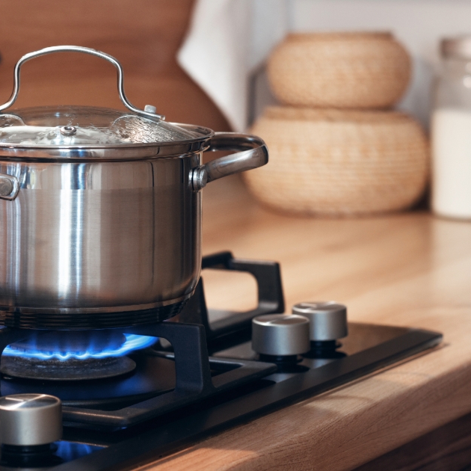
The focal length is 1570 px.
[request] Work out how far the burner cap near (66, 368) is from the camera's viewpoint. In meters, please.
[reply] around 1.04 m
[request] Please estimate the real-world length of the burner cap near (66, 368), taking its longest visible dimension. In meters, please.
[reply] around 0.09 m
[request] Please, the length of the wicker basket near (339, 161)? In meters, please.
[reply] around 0.21 m
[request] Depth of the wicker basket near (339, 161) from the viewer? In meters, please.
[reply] around 1.74 m
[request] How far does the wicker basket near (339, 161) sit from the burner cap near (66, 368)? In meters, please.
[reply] around 0.77 m
